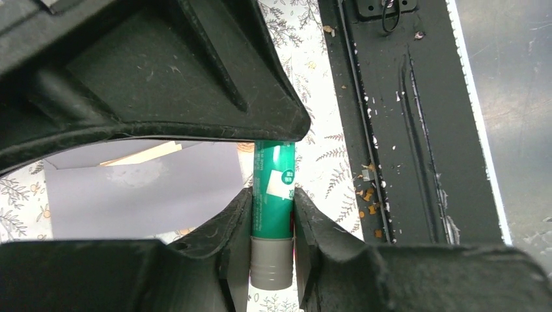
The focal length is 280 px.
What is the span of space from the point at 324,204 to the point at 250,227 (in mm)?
207

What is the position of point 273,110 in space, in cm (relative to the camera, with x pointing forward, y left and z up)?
(10.7, 0.1, 1.9)

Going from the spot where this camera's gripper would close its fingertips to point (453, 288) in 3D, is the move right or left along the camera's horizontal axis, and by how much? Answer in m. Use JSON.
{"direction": "right", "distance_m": 0.021}

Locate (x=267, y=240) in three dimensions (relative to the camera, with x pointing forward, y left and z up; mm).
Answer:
(120, 4, -35)

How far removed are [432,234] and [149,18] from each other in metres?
0.34

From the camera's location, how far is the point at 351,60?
32.7 centimetres

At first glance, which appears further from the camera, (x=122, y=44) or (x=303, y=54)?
(x=303, y=54)

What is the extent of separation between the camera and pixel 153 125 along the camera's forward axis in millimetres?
76

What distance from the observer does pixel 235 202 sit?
118 mm

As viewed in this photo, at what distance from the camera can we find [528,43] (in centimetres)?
32.5

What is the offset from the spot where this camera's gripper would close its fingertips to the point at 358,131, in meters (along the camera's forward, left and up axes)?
(0.173, -0.096, 0.050)

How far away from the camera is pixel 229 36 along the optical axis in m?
0.09

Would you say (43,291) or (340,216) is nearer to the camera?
(43,291)

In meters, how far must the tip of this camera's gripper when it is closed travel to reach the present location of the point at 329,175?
0.18

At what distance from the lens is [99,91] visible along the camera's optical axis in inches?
2.71

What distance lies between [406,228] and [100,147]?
0.36 m

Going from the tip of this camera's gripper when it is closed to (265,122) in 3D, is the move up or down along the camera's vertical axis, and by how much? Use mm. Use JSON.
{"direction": "up", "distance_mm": 32}

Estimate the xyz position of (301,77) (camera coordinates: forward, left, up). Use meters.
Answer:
(0.325, -0.028, 0.095)

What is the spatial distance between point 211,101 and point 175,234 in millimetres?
261

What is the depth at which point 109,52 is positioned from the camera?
0.232ft

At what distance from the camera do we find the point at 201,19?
0.283ft

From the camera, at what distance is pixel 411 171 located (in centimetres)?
31.5

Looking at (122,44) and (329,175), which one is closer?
(122,44)

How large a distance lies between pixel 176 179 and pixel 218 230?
0.806 ft

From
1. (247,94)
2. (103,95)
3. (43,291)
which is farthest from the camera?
(247,94)

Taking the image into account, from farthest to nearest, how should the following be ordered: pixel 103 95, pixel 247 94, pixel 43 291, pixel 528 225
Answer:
pixel 528 225, pixel 247 94, pixel 103 95, pixel 43 291

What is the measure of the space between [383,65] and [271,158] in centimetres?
26.2
